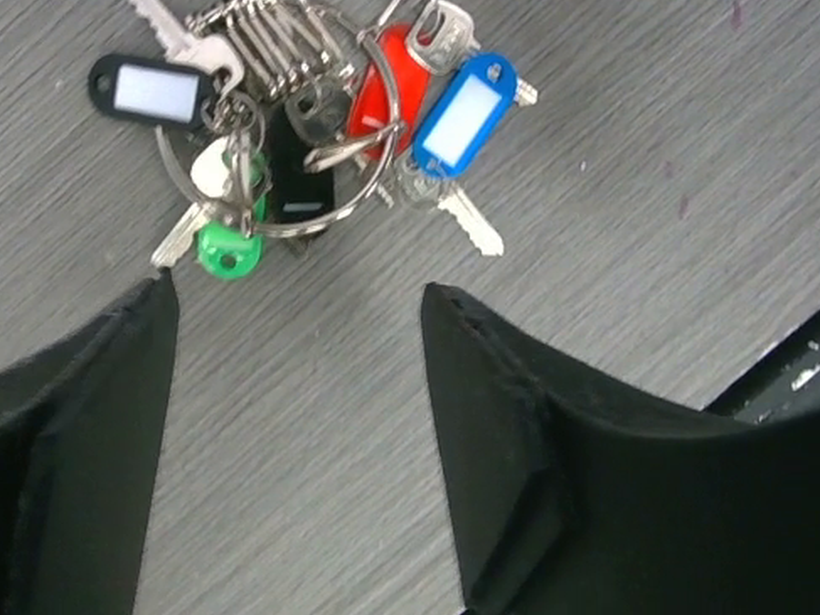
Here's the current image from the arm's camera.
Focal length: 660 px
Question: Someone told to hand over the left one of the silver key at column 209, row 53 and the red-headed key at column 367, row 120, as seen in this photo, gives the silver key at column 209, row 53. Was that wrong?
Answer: No

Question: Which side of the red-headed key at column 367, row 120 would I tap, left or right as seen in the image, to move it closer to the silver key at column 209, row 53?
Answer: Right

